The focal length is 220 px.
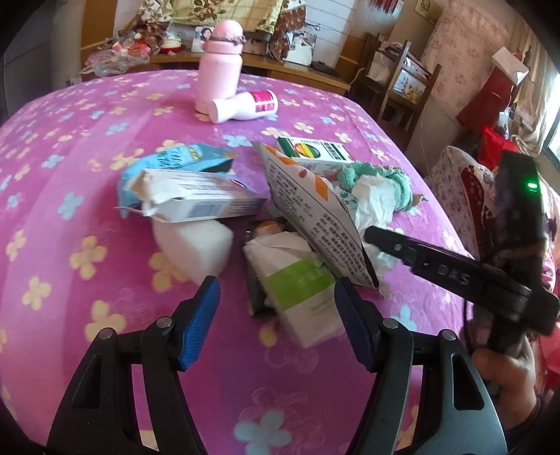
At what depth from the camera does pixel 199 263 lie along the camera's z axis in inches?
4.97

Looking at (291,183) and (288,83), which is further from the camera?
(288,83)

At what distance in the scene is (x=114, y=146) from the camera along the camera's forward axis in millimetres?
215

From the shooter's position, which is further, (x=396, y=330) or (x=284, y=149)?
(x=284, y=149)

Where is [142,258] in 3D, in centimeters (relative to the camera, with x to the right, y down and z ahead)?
(-10.6, 2.3, 14.5)

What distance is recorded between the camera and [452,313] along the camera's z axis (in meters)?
0.18

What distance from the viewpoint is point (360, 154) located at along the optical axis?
1.147 feet

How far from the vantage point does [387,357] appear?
56mm

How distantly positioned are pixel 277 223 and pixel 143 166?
0.436 ft

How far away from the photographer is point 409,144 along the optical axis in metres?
1.36

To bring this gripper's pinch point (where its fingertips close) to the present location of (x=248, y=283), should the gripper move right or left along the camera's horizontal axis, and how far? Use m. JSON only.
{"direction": "left", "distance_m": 0.020}

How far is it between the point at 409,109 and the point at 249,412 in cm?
171.8

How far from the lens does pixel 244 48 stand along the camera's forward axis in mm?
1104

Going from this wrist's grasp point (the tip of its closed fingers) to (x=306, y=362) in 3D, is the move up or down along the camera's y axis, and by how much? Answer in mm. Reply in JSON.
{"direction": "down", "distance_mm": 59}

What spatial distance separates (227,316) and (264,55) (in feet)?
5.36

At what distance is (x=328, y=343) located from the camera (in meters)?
0.14

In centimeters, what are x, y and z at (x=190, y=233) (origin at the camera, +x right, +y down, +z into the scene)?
(-5.3, 0.3, 12.4)

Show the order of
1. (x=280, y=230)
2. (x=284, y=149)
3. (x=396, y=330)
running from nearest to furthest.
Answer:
(x=396, y=330)
(x=280, y=230)
(x=284, y=149)

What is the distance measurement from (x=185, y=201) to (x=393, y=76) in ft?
4.87

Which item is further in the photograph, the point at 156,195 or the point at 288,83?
the point at 288,83

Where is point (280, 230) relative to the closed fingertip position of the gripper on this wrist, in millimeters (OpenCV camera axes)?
(3, -34, 30)

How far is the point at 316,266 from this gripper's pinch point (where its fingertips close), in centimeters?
2.7

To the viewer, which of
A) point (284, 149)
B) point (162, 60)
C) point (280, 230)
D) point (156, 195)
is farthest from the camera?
point (162, 60)

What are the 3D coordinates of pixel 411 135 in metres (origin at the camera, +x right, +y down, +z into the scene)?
(0.973, -0.679, 1.242)

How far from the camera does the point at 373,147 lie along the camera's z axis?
0.39 m

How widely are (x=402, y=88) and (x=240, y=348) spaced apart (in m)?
1.61

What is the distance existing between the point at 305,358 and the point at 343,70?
5.998ft
